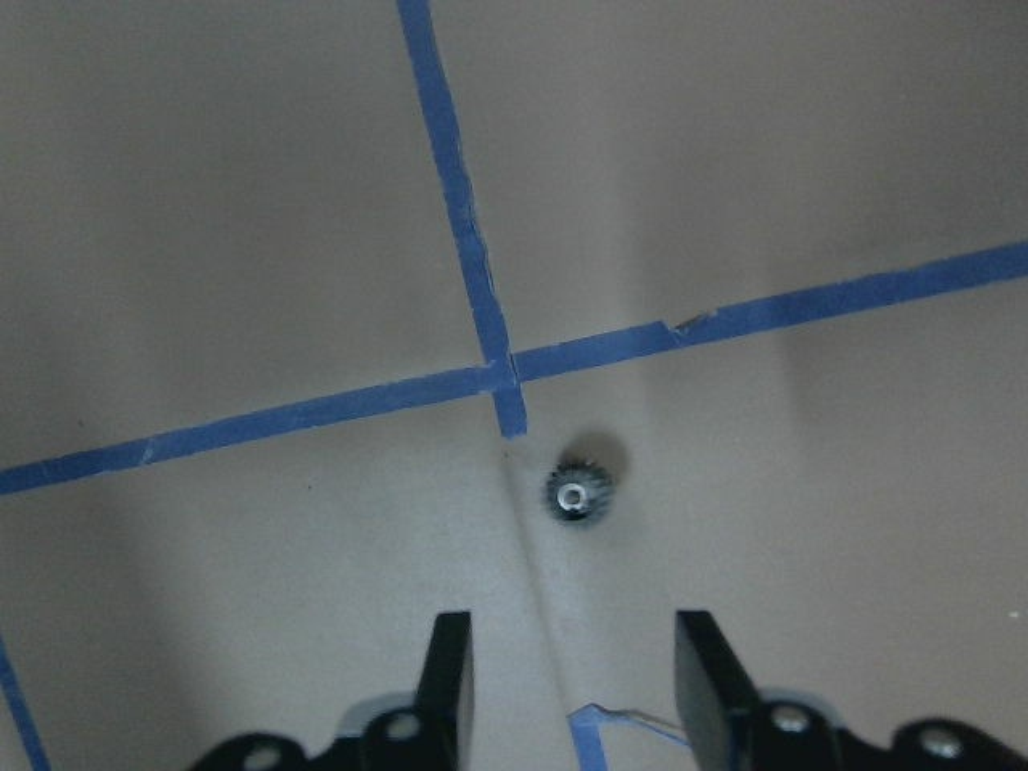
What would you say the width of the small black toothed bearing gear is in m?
0.022 metres
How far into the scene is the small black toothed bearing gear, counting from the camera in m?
0.249 metres
